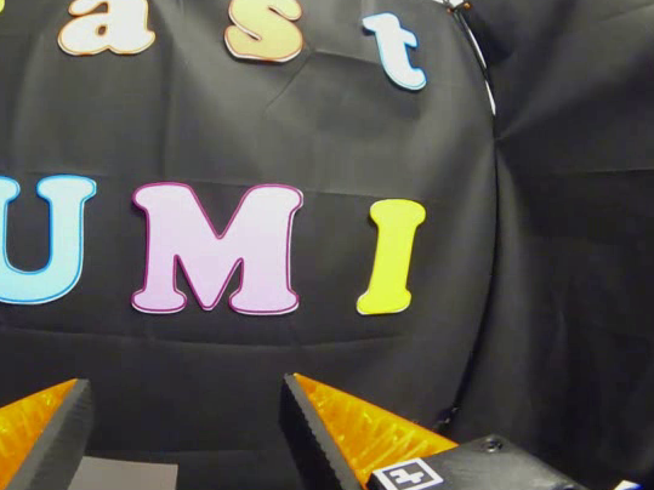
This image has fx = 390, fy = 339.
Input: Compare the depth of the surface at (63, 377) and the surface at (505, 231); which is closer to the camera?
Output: the surface at (63, 377)
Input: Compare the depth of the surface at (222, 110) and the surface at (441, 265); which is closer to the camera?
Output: the surface at (222, 110)
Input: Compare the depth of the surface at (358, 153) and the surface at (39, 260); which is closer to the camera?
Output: the surface at (39, 260)
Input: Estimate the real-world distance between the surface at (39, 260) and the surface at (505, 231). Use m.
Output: approximately 1.181 metres
